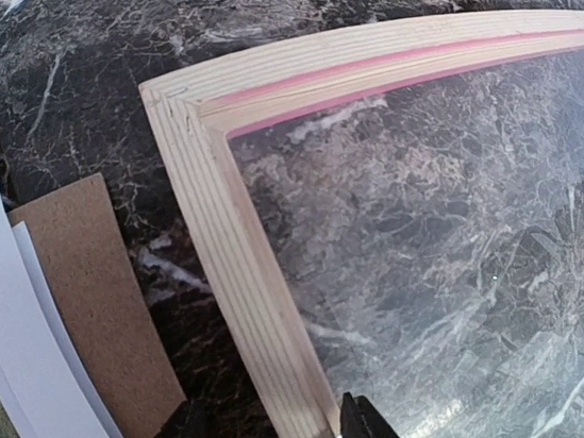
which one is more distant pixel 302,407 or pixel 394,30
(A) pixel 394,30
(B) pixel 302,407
A
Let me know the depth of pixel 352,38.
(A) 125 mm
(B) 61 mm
A
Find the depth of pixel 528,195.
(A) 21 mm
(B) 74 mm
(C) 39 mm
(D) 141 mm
D
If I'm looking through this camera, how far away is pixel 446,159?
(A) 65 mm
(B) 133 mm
B
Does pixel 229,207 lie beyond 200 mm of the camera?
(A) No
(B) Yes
A
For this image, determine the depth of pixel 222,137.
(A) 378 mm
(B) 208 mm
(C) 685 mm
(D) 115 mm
D
